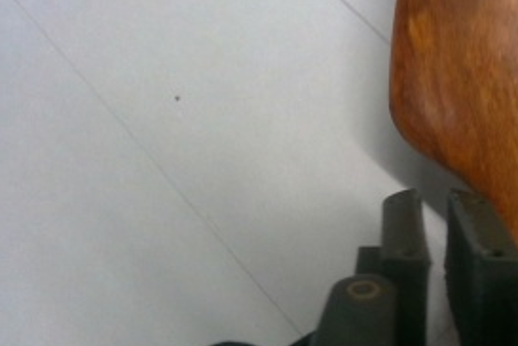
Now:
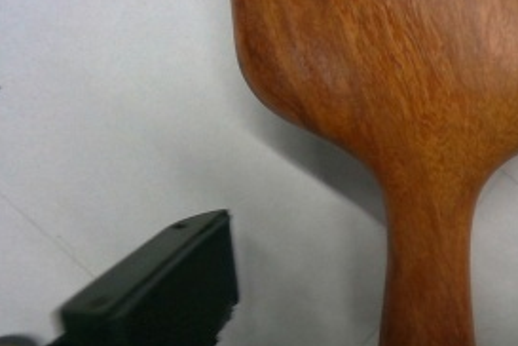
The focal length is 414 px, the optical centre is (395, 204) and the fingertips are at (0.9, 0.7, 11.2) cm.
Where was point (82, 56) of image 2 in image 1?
[245, 80]
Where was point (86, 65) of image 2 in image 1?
[246, 88]
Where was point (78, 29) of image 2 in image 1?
[245, 60]
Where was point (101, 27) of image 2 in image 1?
[262, 60]
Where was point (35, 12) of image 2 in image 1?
[214, 44]
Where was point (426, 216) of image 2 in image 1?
out of view
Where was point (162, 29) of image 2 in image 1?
[309, 67]
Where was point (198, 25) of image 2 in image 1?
[338, 68]
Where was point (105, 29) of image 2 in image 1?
[265, 62]
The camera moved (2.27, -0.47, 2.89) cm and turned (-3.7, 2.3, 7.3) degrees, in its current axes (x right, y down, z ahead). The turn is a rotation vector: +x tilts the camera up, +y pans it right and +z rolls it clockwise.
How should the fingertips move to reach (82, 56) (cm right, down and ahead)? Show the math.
In image 1: (245, 80)
Lens distortion: small
Corrected for the turn = (245, 80) rotated by (3.7, -2.3, -7.3) degrees = (206, 70)
Disparity in x = 206 - 82 = 124 px
Pixels from centre = 206 - 395 = -189 px
Depth = (focal length * move right - pixels from centre * move ahead) / disparity = (414 * 2.27 - (-189) * 2.89) / 124 = (939.78 - (-546.21)) / 124 = 1485.99 / 124 = 12.0 cm
Right of the camera ~ -9.2 cm
Down from the camera ~ -4.4 cm
Offset = (right, down, depth) - fingertips = (-9.2, -4.4, 12.0) - (0.9, 0.7, 11.2) = (-10.1, -5.1, 0.8) cm
Between the fingers? no
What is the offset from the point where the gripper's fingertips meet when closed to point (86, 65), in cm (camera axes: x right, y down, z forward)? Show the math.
In image 1: (246, 88)
Lens distortion: small
Corrected for the turn = (246, 88) rotated by (3.7, -2.3, -7.3) degrees = (208, 78)
Disparity in x = 208 - 86 = 122 px
Pixels from centre = 208 - 395 = -187 px
Depth = (focal length * move right - pixels from centre * move ahead) / disparity = (414 * 2.27 - (-187) * 2.89) / 122 = (939.78 - (-540.43)) / 122 = 1480.21 / 122 = 12.1 cm
Right of the camera ~ -9.2 cm
Down from the camera ~ -4.1 cm
Offset = (right, down, depth) - fingertips = (-9.2, -4.1, 12.1) - (0.9, 0.7, 11.2) = (-10.1, -4.8, 0.9) cm
Between the fingers? no
